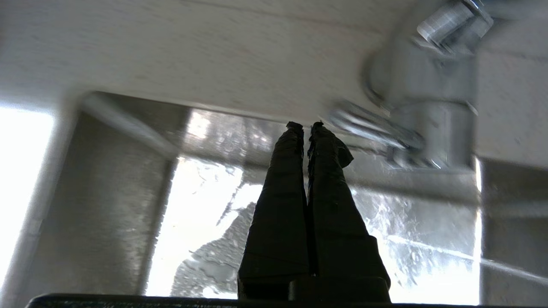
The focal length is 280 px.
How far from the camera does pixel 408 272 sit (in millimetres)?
398

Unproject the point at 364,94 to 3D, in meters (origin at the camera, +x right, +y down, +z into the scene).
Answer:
(0.074, -0.051, 0.231)

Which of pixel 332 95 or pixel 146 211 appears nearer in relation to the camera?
pixel 332 95

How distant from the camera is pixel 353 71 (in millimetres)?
243

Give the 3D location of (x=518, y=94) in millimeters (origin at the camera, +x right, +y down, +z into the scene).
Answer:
(213, -54, 242)

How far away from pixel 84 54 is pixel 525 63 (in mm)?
383

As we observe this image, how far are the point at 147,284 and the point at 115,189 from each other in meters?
0.15

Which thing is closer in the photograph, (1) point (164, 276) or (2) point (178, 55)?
(2) point (178, 55)

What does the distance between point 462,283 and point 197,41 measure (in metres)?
0.46

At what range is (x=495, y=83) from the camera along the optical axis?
246 mm

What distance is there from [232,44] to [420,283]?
40.2 cm

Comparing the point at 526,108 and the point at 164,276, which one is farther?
the point at 164,276

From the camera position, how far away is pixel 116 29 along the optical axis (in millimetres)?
235

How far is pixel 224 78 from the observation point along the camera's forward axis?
0.23 m

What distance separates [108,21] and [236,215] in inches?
11.50

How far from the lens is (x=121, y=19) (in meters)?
0.24

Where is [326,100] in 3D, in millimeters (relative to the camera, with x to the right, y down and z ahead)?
(42, -45, 228)

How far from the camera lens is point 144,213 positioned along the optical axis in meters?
0.41

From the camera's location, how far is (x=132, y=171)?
15.31 inches

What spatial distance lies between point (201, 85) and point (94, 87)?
87 mm

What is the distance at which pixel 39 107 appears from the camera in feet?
0.72
